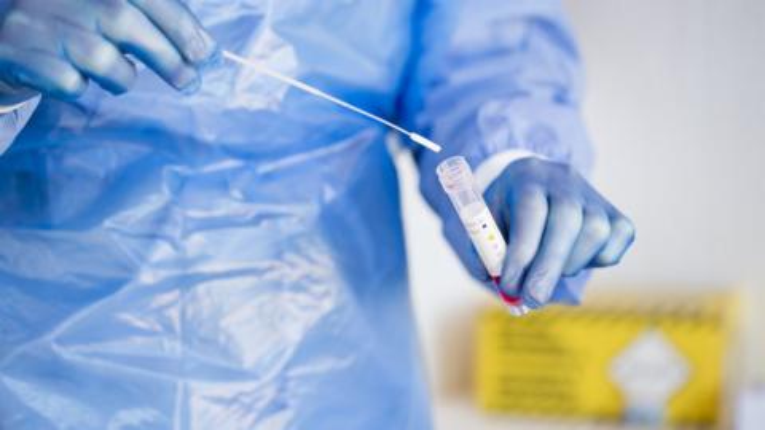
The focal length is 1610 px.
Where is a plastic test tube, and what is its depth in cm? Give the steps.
Location: (477, 222)
Endpoints: (448, 158), (520, 314)
Span in the image = sqrt((520 - 448)**2 + (314 - 158)**2) = 172 px
Real span ~ 10.3 cm
Distance = focal length * real span / span in the image = 1610 * 10.3 / 172 = 96.4 cm
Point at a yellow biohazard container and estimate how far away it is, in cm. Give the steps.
Location: (606, 355)
Endpoints: (475, 368), (727, 346)
Span in the image = sqrt((727 - 475)**2 + (368 - 346)**2) = 253 px
Real span ~ 24.9 cm
Distance = focal length * real span / span in the image = 1610 * 24.9 / 253 = 158.5 cm
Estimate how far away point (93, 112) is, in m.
0.99
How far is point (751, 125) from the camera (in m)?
1.55
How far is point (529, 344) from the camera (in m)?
1.61
